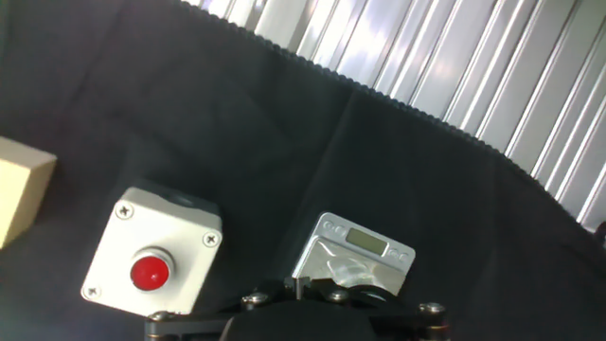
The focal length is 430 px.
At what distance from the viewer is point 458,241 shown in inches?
16.92

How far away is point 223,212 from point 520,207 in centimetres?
29.6

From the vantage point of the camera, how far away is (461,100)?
1.348 feet

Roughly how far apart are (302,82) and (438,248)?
8.35 inches

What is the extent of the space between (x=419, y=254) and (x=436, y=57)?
0.190 meters

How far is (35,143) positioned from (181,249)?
0.507 feet

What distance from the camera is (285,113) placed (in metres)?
0.376

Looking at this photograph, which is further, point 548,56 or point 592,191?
point 592,191

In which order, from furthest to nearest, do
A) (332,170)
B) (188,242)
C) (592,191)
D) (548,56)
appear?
(592,191), (548,56), (332,170), (188,242)

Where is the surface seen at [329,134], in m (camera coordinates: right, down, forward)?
(0.021, -0.029, 0.386)

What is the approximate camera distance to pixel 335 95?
38.2 centimetres

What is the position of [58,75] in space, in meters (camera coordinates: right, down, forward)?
(-0.193, -0.071, 0.335)

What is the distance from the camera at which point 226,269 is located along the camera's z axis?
0.386m

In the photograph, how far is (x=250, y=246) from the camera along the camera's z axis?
0.387 m

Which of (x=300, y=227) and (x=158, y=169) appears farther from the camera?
(x=300, y=227)

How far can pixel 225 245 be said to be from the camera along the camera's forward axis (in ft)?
1.254

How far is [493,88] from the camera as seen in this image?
0.416m

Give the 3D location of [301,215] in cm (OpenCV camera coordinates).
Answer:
(-0.4, 4.5, 39.3)

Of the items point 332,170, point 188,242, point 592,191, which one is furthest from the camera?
point 592,191

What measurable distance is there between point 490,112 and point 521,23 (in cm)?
8.9

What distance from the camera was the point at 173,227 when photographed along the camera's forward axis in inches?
11.42

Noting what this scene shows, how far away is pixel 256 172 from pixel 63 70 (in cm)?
17.1

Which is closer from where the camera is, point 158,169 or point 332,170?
point 158,169
